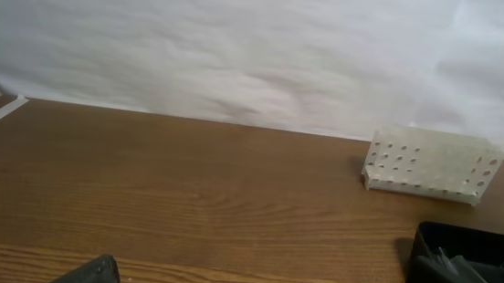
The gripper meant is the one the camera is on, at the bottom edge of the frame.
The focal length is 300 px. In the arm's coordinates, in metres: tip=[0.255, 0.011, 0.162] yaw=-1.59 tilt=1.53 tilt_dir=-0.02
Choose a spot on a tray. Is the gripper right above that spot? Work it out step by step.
Tray: at (486, 274)
Going straight down, the gripper lands: below the picture
Offset right in the picture ≈ 0.271 m
Offset up in the picture ≈ 0.185 m
Picture right, in the arm's axes = (cos(yaw), sin(yaw)) = (cos(-1.59), sin(-1.59)) = (-0.019, -1.000)
Picture up, in the arm's axes = (-sin(yaw), cos(yaw)) = (1.000, -0.019)
Move = offset right * picture right + offset up * picture up = 0.271 * (-0.019, -1.000) + 0.185 * (1.000, -0.019) = (0.180, -0.275) m
New position = tip + move = (0.255, 0.011) + (0.180, -0.275) = (0.435, -0.264) m
Distance to move = sqrt(0.180^2 + (-0.275)^2) = 0.329 m
Lined up (within 0.02 m)? 0.329 >= 0.02, so no
